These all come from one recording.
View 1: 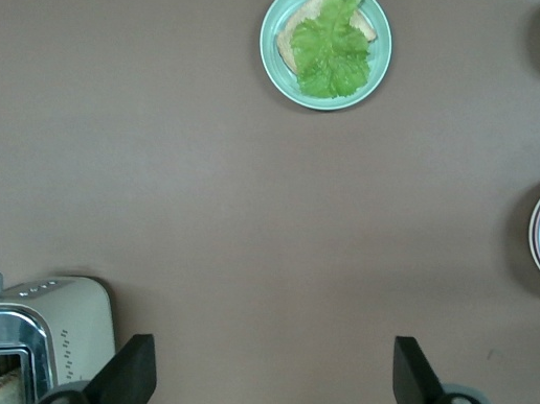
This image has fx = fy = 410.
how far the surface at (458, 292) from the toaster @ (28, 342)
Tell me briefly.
Straight line: 59.8 cm.
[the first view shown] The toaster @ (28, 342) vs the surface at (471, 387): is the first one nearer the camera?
Yes.
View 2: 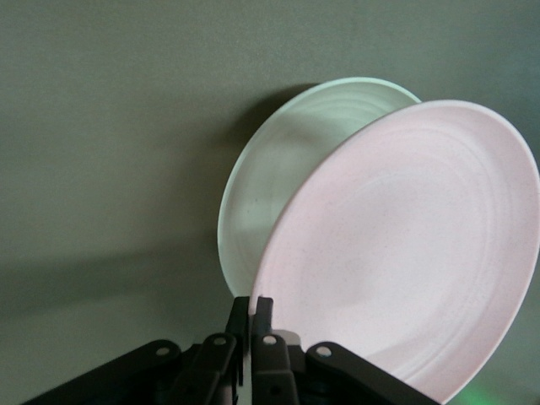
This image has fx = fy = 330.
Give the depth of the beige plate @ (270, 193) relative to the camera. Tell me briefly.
Roughly 22.1 cm from the viewpoint.
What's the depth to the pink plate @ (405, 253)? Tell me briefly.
18.2 cm or so.
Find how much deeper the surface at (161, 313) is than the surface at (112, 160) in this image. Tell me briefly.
4.2 cm more distance.
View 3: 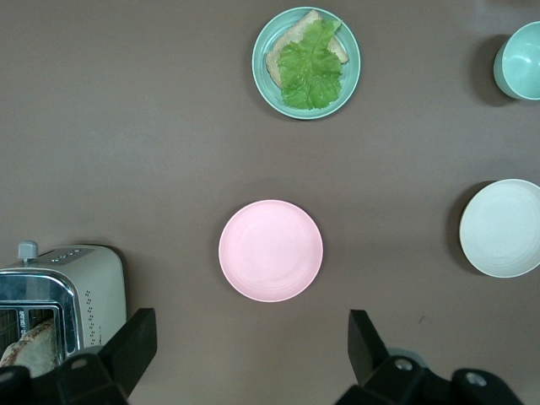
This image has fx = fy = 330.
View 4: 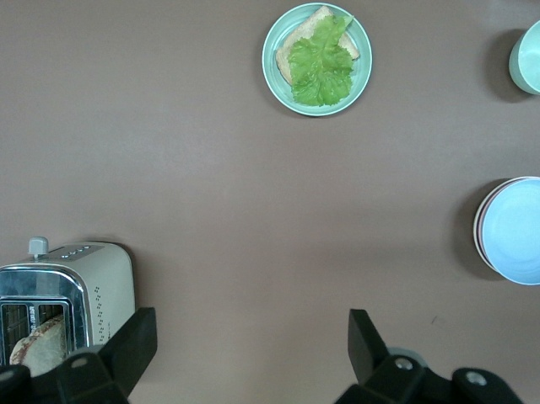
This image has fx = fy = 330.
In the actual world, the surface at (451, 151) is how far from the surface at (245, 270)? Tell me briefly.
About 46.1 cm, straight-line.
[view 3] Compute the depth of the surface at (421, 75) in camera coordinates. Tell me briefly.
Looks like 62.5 cm.
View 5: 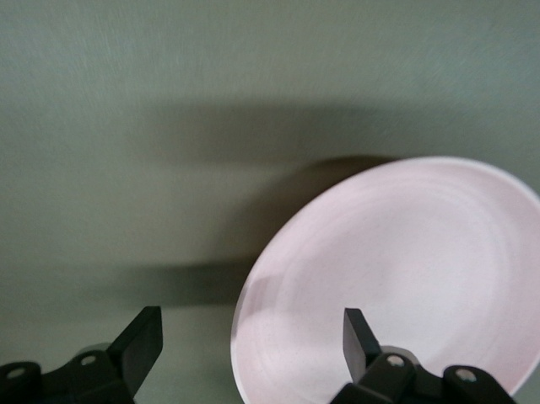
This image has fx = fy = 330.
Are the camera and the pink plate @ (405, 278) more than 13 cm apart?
Yes.
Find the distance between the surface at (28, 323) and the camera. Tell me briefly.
Close to 17.9 cm.
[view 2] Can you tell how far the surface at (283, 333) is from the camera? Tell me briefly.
13.9 cm.
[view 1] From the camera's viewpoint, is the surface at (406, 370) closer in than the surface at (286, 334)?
Yes.
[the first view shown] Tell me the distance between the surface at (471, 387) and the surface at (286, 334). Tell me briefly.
Roughly 31.5 cm in a straight line.
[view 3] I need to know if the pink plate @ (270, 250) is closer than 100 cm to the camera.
Yes.
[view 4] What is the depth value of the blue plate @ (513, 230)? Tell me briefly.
I'd say 63.2 cm.
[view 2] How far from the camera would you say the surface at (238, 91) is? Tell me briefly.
20.5 cm.
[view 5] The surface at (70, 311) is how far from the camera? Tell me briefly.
About 18.1 cm from the camera.
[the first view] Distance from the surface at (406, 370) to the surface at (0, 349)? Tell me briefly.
It comes to 50.3 cm.
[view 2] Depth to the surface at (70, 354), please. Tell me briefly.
Somewhere near 21.5 cm.
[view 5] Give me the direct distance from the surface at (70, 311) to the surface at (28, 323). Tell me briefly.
approx 2.3 cm
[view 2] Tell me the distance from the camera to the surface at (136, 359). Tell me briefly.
It's 10.6 cm away.
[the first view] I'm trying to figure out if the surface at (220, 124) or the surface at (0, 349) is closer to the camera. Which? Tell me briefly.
The surface at (0, 349), it seems.
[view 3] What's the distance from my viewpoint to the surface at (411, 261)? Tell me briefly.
Maybe 66.1 cm.
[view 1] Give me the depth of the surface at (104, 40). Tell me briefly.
64.3 cm.
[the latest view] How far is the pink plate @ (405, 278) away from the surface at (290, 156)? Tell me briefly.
Somewhere around 10.6 cm.
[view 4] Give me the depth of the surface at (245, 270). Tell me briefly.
Roughly 64.1 cm.
